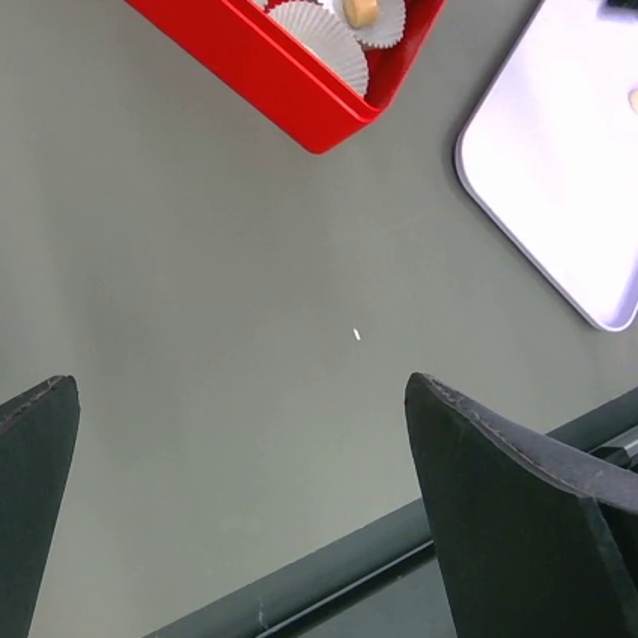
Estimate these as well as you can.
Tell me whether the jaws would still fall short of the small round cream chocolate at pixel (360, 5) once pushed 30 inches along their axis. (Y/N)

N.

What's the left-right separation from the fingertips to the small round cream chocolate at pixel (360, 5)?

79 millimeters to the right or so.

